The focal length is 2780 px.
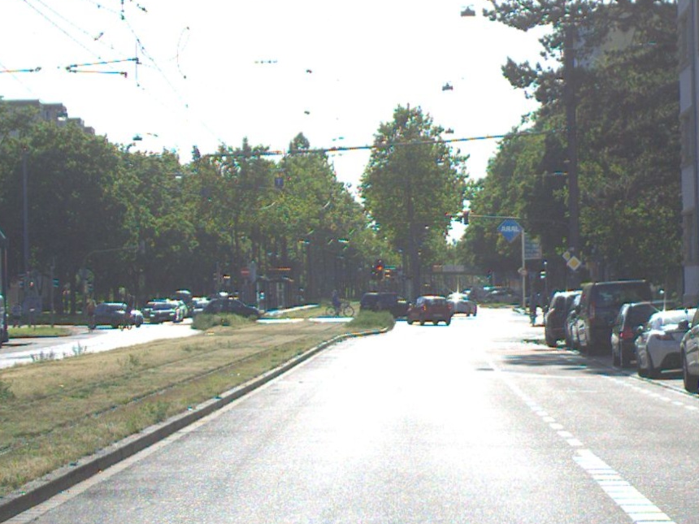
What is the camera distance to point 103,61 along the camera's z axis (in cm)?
4899

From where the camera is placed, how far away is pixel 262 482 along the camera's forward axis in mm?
22716

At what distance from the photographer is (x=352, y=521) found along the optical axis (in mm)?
18726

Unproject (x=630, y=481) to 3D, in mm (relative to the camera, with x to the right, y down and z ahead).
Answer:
(2257, 1749, 22285)

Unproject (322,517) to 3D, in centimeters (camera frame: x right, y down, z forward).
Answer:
(-19, 174, 1911)

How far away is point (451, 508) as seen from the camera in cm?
1979

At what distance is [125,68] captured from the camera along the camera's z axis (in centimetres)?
4909

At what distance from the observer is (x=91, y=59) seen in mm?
49286

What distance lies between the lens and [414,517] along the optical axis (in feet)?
62.3

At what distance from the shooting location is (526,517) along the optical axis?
18.9 m

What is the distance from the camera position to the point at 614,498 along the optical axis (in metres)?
20.5

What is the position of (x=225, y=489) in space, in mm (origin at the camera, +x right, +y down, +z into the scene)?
(-973, 1772, 21819)
